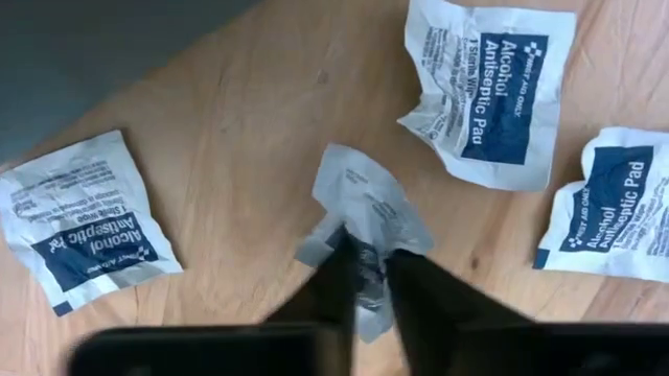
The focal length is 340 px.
**Question:** The dark blue label at column 512, row 52 width?
A: 8.7 cm
B: 2.9 cm
C: 5.0 cm
D: 1.6 cm
**Answer:** D

**Question:** Distance of the dark blue label at column 512, row 52 from the lens?
A: 4.3 cm
B: 9.0 cm
**Answer:** B

**Question:** What is the depth value of the thin white packet at column 604, row 239?
A: 10.5 cm
B: 34.1 cm
C: 18.9 cm
**Answer:** A

**Question:** How long do you think the dark blue label at column 512, row 52 is?
A: 3.4 cm
B: 6.9 cm
**Answer:** A

